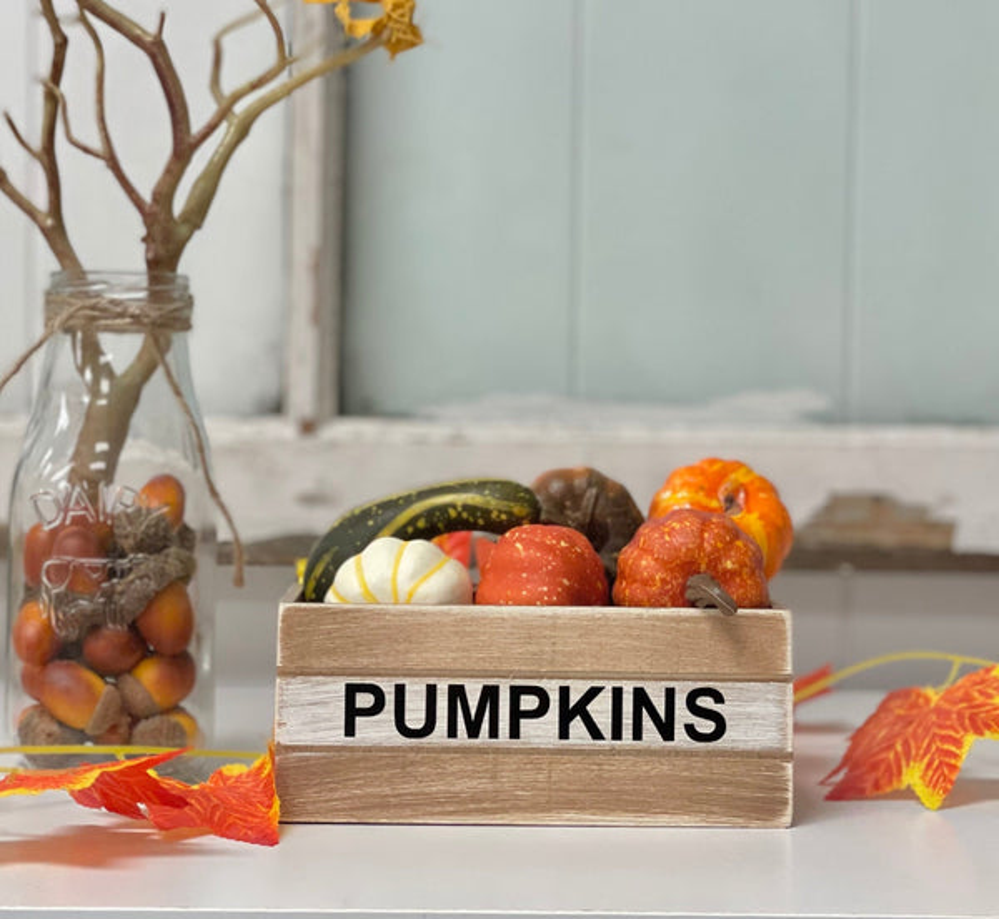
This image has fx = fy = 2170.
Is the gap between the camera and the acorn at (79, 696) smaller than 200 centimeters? yes
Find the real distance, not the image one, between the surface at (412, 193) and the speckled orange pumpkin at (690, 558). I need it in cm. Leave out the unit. 41.8
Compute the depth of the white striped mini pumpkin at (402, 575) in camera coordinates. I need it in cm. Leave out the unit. 85.8
